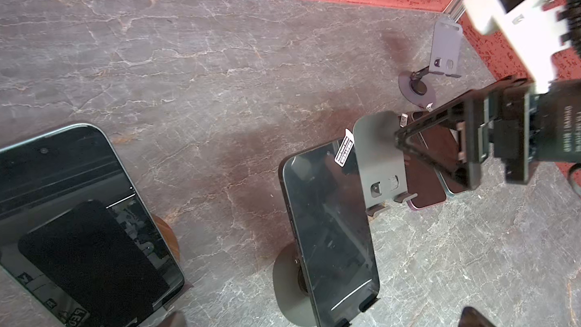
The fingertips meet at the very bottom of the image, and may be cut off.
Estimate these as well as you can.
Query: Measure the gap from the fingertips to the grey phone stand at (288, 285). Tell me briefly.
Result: Around 8.1 inches to the grey phone stand.
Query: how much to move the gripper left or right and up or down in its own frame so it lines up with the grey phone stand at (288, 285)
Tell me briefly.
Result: It's 1.3 inches left and 5.6 inches down.
